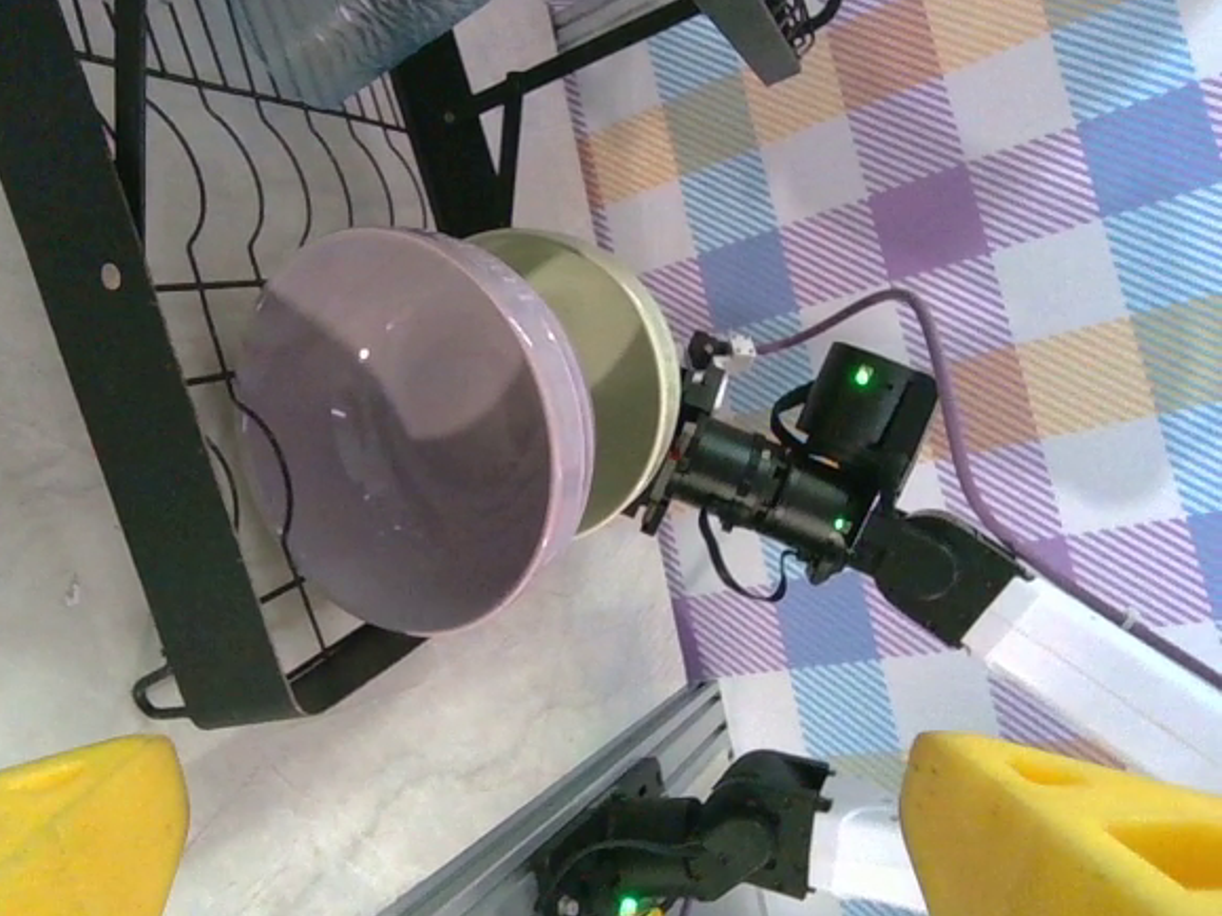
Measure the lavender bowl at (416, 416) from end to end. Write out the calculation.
Real span ≈ 14.7 cm
Edges: (414, 233), (414, 634)
Span in the image = 634 - 233 = 401 px
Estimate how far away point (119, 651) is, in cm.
29.3
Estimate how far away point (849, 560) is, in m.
0.466
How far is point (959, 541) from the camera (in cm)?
43.7
